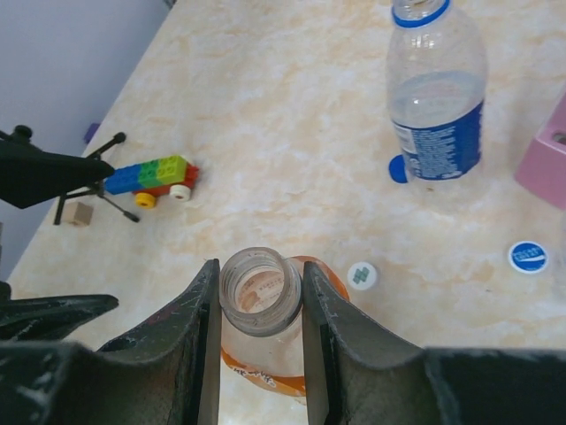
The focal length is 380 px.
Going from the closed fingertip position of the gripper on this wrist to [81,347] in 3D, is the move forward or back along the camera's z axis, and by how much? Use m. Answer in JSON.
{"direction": "back", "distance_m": 0.115}

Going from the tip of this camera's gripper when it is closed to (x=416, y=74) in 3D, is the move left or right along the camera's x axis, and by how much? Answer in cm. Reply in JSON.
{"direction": "right", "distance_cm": 8.8}

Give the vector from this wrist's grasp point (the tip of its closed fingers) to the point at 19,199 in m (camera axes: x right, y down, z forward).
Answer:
(-0.171, -0.030, 0.103)

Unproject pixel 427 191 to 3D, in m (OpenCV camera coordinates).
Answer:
(0.131, -0.019, 0.349)

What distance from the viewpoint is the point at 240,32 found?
648 mm

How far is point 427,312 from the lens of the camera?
1.143ft

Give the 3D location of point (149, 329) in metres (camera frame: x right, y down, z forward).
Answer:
(-0.029, 0.025, 0.082)

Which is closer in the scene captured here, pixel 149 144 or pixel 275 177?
pixel 275 177

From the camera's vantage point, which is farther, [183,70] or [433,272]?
[183,70]

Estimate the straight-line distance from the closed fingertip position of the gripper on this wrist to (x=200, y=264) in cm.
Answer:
34.7

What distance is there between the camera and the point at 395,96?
25.8 centimetres

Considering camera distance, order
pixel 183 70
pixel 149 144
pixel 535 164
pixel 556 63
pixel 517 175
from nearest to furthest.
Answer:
pixel 535 164 → pixel 517 175 → pixel 556 63 → pixel 149 144 → pixel 183 70

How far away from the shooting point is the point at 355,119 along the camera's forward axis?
47.2 centimetres

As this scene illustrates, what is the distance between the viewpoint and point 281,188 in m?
0.475

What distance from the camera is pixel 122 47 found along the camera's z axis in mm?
781

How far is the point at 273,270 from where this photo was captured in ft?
0.425

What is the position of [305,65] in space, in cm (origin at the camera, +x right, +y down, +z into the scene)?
(3.2, -21.1, 54.9)

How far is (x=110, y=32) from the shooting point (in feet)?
2.471

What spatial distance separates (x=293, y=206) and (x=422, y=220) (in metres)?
0.147

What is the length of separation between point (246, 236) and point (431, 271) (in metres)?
0.214

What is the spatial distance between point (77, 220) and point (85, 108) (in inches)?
10.94

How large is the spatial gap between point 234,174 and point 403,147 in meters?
0.266

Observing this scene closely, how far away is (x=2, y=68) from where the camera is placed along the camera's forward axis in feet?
2.030

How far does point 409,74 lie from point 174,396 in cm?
24.4

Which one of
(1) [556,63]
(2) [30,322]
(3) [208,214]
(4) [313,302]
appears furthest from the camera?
(3) [208,214]

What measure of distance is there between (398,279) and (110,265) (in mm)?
401

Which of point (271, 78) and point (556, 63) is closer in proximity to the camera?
point (556, 63)
